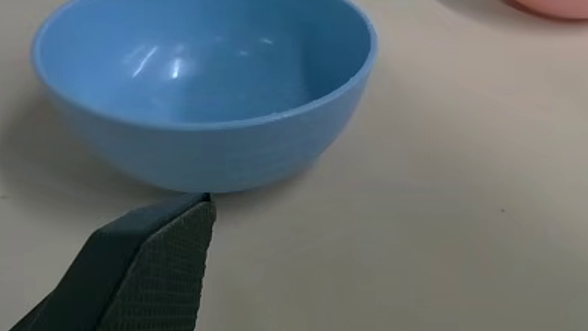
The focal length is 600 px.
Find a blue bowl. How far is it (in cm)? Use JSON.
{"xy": [205, 75], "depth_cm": 28.5}
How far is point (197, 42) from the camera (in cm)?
29.1
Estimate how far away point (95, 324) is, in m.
0.061
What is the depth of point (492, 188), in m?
0.258
